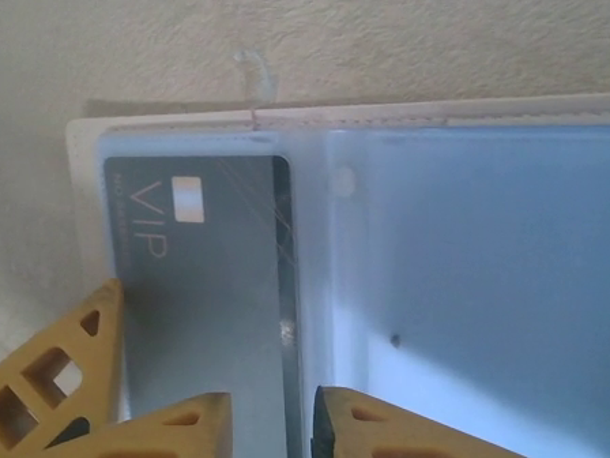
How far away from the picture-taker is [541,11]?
9.4cm

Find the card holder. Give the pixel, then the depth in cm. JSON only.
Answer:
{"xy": [494, 280], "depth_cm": 10.3}

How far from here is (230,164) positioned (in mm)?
122

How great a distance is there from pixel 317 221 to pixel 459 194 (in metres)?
0.030

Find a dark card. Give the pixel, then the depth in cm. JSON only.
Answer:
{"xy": [202, 307], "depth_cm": 13.5}

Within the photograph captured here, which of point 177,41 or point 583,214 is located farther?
point 177,41

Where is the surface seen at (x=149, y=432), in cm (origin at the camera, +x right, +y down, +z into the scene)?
(-2.2, 2.8, 7.4)

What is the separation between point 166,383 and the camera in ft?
0.477

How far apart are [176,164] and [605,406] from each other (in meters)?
0.103

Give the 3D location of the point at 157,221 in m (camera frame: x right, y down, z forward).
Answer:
(-0.038, -0.002, 0.136)

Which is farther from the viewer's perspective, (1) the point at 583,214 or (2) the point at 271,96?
(2) the point at 271,96

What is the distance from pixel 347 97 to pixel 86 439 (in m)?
0.080

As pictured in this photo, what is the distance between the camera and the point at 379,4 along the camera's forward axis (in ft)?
0.348

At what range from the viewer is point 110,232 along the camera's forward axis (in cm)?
14.5

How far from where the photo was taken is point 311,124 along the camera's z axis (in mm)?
118

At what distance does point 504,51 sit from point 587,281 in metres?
0.043

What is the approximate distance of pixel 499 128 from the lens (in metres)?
0.099

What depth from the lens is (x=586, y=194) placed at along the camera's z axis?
0.094 m

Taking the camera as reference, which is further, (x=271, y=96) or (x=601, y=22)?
(x=271, y=96)
